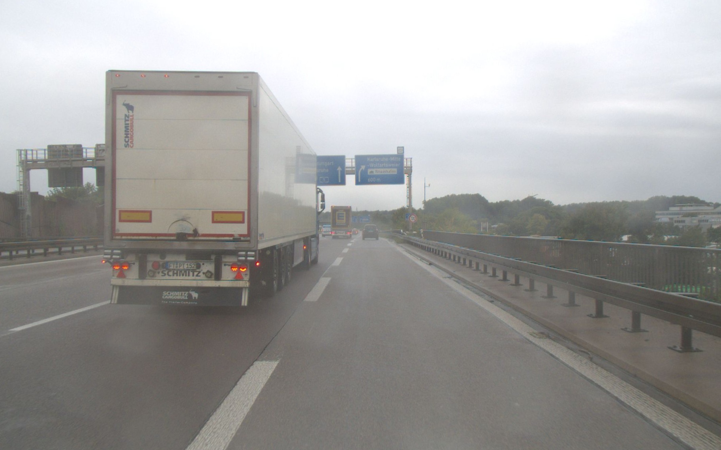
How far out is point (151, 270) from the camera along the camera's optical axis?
381 inches

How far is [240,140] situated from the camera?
382 inches

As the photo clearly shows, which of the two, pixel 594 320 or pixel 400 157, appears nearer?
pixel 594 320

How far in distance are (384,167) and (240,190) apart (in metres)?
68.4

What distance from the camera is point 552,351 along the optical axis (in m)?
7.87

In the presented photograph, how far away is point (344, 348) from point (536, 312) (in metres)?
3.98

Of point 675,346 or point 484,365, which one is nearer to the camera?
point 484,365

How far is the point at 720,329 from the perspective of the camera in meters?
5.96

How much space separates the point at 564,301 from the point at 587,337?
3.44 metres

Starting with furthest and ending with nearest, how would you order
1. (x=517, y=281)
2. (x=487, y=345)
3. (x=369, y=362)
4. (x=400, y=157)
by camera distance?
(x=400, y=157) > (x=517, y=281) > (x=487, y=345) > (x=369, y=362)

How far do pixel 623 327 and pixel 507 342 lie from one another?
171cm

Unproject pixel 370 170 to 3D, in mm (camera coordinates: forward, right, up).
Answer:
(77554, 1211, 6269)

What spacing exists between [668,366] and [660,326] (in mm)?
2338

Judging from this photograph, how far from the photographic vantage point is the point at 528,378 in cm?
650

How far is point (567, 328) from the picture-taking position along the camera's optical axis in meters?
9.04

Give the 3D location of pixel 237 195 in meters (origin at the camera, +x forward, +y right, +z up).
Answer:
(9.71, -1.87, 0.42)

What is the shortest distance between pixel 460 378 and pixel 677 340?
10.2 feet

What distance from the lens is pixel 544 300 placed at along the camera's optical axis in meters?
11.9

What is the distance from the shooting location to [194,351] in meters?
7.85

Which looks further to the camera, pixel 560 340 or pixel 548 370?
pixel 560 340

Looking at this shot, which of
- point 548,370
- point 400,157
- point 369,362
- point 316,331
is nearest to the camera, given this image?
point 548,370

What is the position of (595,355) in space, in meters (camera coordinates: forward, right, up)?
(7.62, 2.81, -1.49)

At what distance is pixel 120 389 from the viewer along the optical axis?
6.03m
